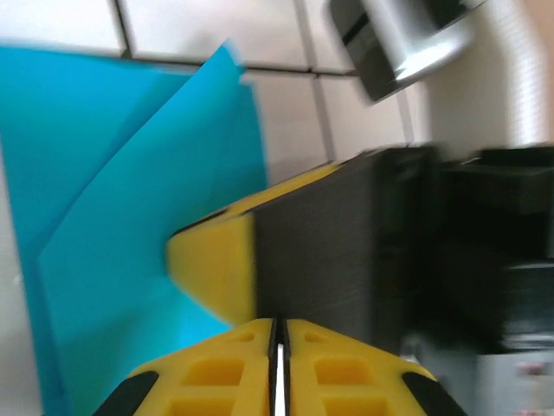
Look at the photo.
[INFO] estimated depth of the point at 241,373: 0.068 meters
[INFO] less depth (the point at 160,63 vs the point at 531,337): the point at 531,337
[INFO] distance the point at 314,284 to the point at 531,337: 0.049 meters
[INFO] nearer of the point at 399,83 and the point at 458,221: the point at 458,221
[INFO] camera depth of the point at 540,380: 0.075 meters
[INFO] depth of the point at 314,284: 0.092 meters
